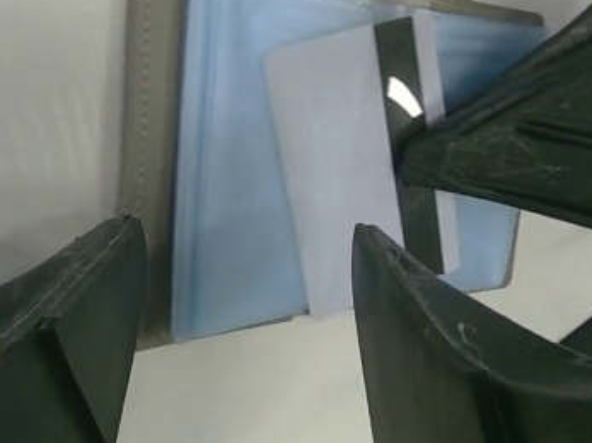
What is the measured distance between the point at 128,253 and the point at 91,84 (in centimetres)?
5.4

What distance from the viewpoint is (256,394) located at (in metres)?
0.21

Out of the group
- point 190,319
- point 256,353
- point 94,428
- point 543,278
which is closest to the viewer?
point 94,428

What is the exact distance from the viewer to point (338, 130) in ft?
0.64

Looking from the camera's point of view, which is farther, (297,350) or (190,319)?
(297,350)

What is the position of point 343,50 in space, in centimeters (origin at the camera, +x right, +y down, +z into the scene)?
(1.4, -4.9, 18.8)

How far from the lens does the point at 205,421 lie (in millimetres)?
205

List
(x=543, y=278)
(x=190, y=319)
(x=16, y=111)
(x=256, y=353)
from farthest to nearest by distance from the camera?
(x=543, y=278) → (x=256, y=353) → (x=190, y=319) → (x=16, y=111)

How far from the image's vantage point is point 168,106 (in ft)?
0.56

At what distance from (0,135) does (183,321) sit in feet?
0.23

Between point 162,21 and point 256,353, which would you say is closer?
point 162,21

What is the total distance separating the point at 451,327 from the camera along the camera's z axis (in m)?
0.09

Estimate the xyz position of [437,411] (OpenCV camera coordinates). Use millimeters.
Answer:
(15, 20, 72)

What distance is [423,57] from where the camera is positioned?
0.655 ft

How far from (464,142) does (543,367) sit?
0.13m

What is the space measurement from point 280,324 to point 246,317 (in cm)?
2.2

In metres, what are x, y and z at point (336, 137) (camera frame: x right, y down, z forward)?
(0.012, -0.025, 0.194)

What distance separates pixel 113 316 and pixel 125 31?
0.08m

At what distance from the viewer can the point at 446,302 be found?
0.10 m

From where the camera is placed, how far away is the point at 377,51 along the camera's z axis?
193 millimetres

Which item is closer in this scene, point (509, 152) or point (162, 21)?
point (162, 21)

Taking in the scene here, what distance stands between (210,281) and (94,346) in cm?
7.8

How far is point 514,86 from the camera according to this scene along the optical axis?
0.621ft
